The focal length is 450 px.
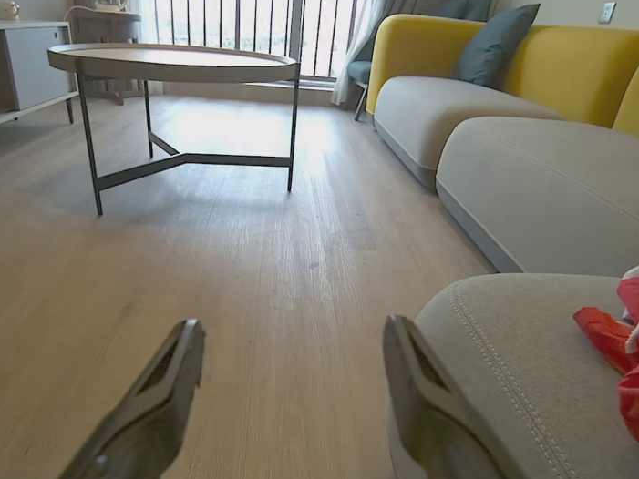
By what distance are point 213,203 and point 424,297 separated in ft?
2.652

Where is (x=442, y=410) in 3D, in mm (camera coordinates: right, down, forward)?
(21, 30, 80)

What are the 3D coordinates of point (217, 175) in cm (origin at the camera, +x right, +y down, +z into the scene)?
(-42.1, -26.1, 185.4)

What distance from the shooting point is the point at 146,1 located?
3345mm

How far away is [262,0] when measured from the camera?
3.536 m

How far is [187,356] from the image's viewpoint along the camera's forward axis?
0.320 feet

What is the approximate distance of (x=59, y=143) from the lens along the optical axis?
2.106m

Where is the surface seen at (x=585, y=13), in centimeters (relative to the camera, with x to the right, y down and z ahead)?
(131.1, -111.9, 234.4)

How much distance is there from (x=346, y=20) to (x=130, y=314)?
11.058ft

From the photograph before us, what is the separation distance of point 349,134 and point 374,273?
166.5 cm

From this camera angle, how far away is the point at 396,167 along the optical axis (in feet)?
7.106

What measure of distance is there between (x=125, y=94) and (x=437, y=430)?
146.73 inches

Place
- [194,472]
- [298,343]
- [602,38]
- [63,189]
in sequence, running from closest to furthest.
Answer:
1. [194,472]
2. [298,343]
3. [63,189]
4. [602,38]

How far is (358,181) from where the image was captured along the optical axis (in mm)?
1915

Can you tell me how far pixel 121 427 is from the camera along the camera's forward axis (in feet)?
0.248

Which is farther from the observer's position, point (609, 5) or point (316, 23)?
point (316, 23)

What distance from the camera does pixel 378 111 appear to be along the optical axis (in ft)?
8.804

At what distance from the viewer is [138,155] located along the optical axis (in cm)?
201.0

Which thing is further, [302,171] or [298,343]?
[302,171]

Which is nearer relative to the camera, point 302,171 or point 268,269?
point 268,269

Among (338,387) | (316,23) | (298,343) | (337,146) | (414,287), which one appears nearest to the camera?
(338,387)

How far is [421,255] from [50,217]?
44.72 inches

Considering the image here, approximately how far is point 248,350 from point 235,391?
113mm
